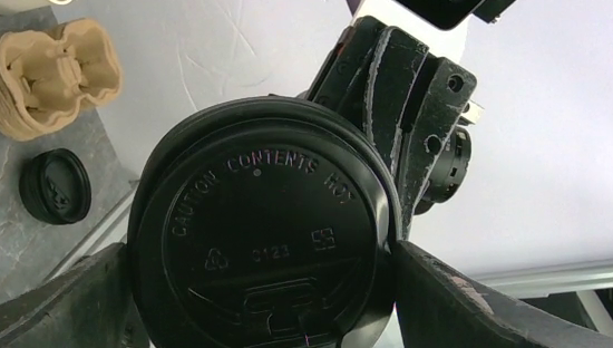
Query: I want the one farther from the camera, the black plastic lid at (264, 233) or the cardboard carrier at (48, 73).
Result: The cardboard carrier
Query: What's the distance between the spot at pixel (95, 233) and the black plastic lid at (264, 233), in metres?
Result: Approximately 0.598 metres
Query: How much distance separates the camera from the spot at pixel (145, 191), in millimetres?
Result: Approximately 124 millimetres
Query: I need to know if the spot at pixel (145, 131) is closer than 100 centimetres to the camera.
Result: Yes
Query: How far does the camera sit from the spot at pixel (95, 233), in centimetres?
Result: Approximately 65.0 centimetres
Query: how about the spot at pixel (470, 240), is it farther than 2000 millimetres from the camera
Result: No
